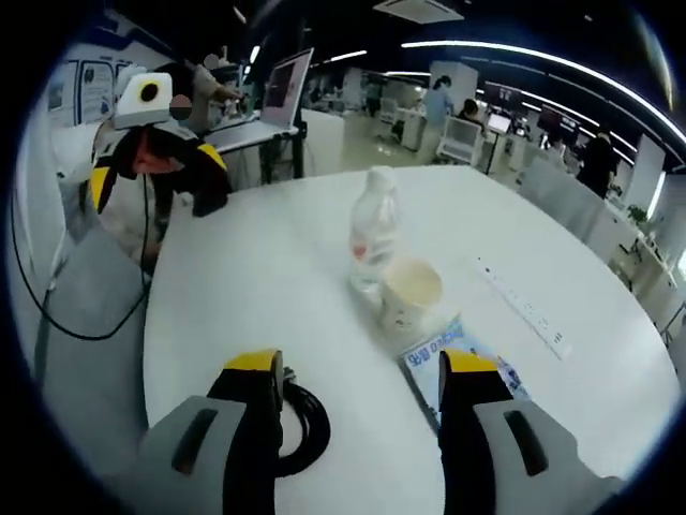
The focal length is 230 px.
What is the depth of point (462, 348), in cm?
24.9
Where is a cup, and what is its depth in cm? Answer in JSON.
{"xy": [411, 284], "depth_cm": 24.1}
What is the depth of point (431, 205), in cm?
56.8
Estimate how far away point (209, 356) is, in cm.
22.0
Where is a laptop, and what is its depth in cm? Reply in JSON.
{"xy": [274, 122], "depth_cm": 59.6}
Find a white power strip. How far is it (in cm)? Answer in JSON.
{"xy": [539, 322], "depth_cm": 28.4}
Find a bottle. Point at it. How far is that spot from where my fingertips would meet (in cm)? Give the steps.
Where the fingertips would meet: pixel (374, 342), depth: about 12.8 cm
Bottle: pixel (375, 211), depth: about 24.9 cm
Forward = object depth - fingertip depth = 24.9 - 12.8 = 12.1 cm
Right of the fingertips: about 1.0 cm
Down from the fingertips: about -9.7 cm
Distance = sqrt(forward^2 + right^2 + down^2) = sqrt(12.1^2 + 1.0^2 + (-9.7)^2) = 15.5 cm
